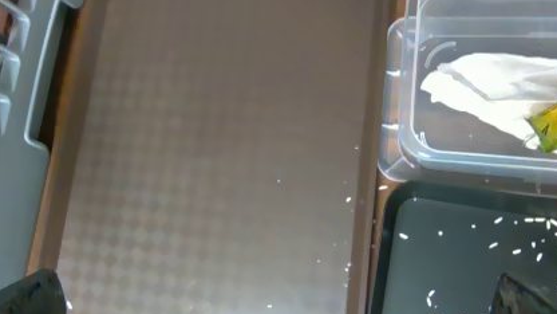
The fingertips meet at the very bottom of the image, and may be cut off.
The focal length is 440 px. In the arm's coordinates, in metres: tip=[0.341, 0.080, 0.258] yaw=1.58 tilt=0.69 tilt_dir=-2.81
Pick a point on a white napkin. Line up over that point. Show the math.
White napkin: at (497, 86)
Where the gripper would land: (356, 267)
Error right in the image ≈ 0.110 m
Error up in the image ≈ 0.133 m
Image right, in the arm's axes = (cos(yaw), sin(yaw)) = (cos(1.58), sin(1.58)) = (-0.009, 1.000)
Image up, in the arm's axes = (-sin(yaw), cos(yaw)) = (-1.000, -0.009)
Move = error right × image right + error up × image up = 0.110 × (-0.009, 1.000) + 0.133 × (-1.000, -0.009) = (-0.134, 0.109) m
Target = tip + move = (0.341, 0.080) + (-0.134, 0.109) = (0.207, 0.189) m
Length of the move = √((-0.134)² + 0.109²) = 0.173 m
Lined up already (within 0.02 m)? 0.173 ≥ 0.02, so no
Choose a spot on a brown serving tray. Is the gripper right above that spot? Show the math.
Brown serving tray: at (209, 199)
Where the gripper would land: (356, 267)
Error right in the image ≈ -0.126 m
Error up in the image ≈ 0.056 m
Image right, in the arm's axes = (cos(yaw), sin(yaw)) = (cos(1.58), sin(1.58)) = (-0.009, 1.000)
Image up, in the arm's axes = (-sin(yaw), cos(yaw)) = (-1.000, -0.009)
Move = error right × image right + error up × image up = -0.126 × (-0.009, 1.000) + 0.056 × (-1.000, -0.009) = (-0.055, -0.127) m
Target = tip + move = (0.341, 0.080) + (-0.055, -0.127) = (0.286, -0.047) m
Length of the move = √((-0.055)² + (-0.127)²) = 0.138 m
Lined up (within 0.02 m)? 0.138 ≥ 0.02, so no
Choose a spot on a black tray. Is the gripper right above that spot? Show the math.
Black tray: at (446, 262)
Where the gripper would land: (356, 267)
Error right in the image ≈ 0.068 m
Error up in the image ≈ 0.004 m
Image right, in the arm's axes = (cos(yaw), sin(yaw)) = (cos(1.58), sin(1.58)) = (-0.009, 1.000)
Image up, in the arm's axes = (-sin(yaw), cos(yaw)) = (-1.000, -0.009)
Move = error right × image right + error up × image up = 0.068 × (-0.009, 1.000) + 0.004 × (-1.000, -0.009) = (-0.005, 0.068) m
Target = tip + move = (0.341, 0.080) + (-0.005, 0.068) = (0.336, 0.148) m
Length of the move = √((-0.005)² + 0.068²) = 0.068 m
Lined up (within 0.02 m)? 0.068 ≥ 0.02, so no
